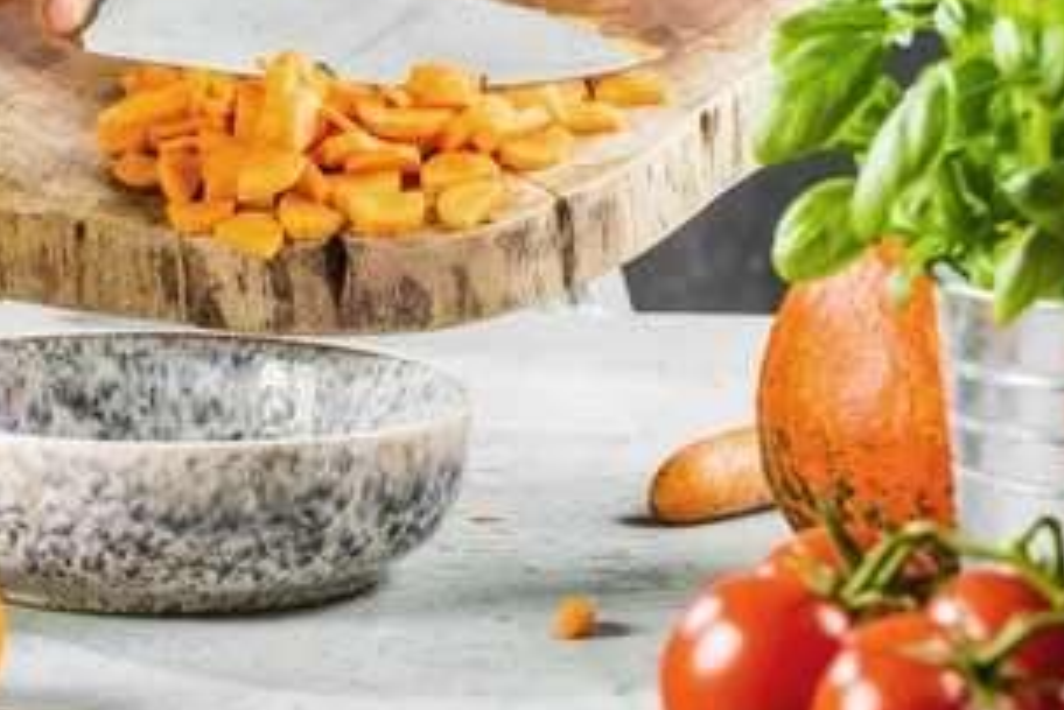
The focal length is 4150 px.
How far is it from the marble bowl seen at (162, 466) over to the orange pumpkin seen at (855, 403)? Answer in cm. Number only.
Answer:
22
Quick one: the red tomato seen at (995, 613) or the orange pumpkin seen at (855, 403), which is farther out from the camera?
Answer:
orange pumpkin
